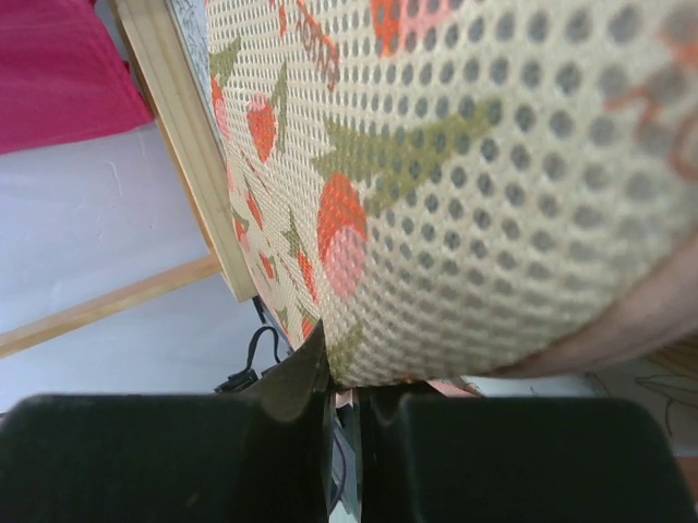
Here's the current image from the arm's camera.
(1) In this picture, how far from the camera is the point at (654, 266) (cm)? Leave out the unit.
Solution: 4.5
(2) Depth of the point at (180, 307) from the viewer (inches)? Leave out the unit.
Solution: 31.9
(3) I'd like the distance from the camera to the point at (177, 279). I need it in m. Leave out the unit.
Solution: 0.630
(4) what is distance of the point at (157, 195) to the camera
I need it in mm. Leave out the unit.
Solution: 746
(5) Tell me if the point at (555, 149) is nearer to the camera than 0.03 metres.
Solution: No.
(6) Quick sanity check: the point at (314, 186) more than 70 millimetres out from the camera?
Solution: Yes.
